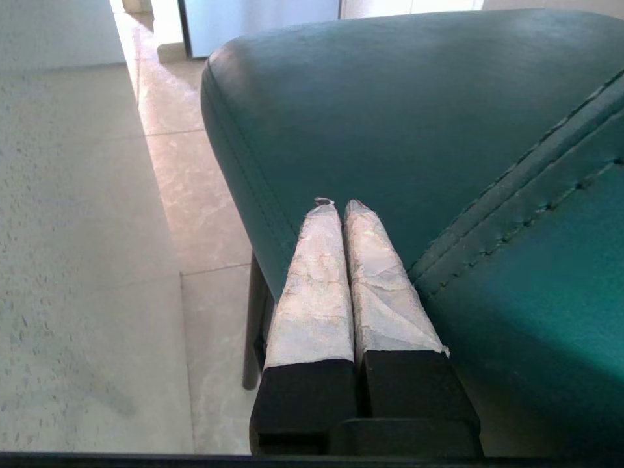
**Please determine whether the spot at (127, 326) is closer to the camera than the spot at (192, 197).**
Yes.

**Now determine: the spot at (193, 73) or the spot at (139, 428), which is farther from the camera? Answer in a sentence.**
It would be the spot at (193, 73).

**How far away does the spot at (232, 260) sit from the point where this was shot? No need to be exact. Answer in a sentence.**
It's about 101cm away.

**Which one's nearer, the spot at (205, 309) or the spot at (113, 353)? Tell me briefly.**
Going with the spot at (113, 353).

**Work out how far the spot at (232, 260) is from the spot at (139, 428). No need to be exact. Answer in a sentence.**
My estimate is 64cm.

**How much distance lies between the spot at (192, 197) and the spot at (113, 353), point to point? No need to be exact. Tell me briefly.**
88cm or so.

